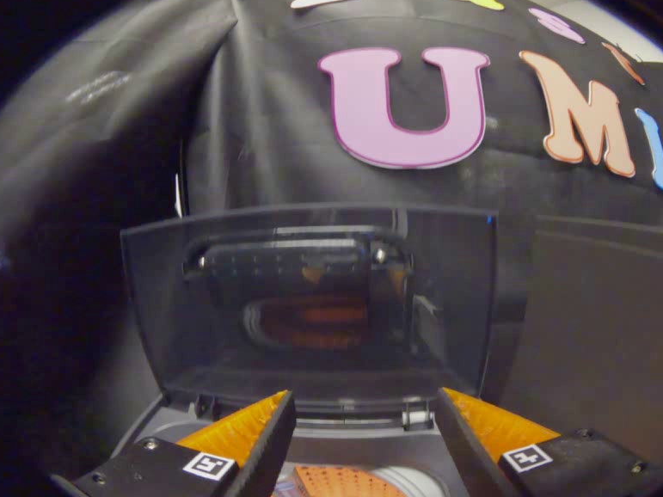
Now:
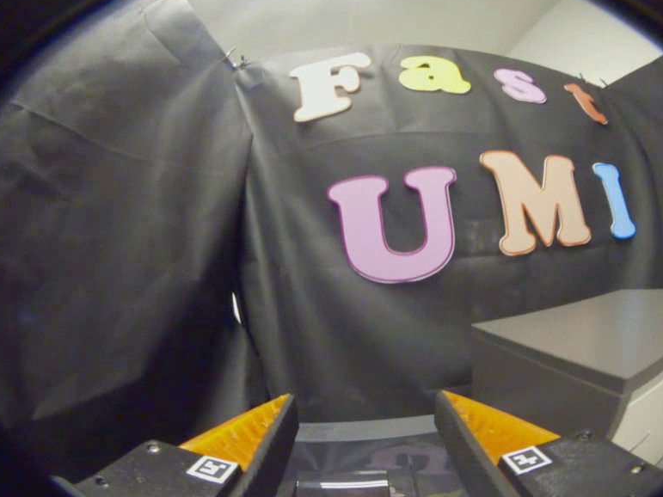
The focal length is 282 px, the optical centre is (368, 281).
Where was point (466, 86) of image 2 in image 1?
[499, 6]
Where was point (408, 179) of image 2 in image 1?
[427, 54]
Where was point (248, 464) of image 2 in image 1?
on the gripper
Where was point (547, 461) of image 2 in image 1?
on the gripper
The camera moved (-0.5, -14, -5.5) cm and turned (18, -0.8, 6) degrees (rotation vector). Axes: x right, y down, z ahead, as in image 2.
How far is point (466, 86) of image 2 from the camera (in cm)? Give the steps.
Same point in image 1: (499, 6)
Lens distortion: too large to triangulate
Estimated depth ~ 54.9 cm
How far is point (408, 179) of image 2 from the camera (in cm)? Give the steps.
Same point in image 1: (427, 54)
Lens distortion: too large to triangulate
Estimated depth ~ 52.4 cm
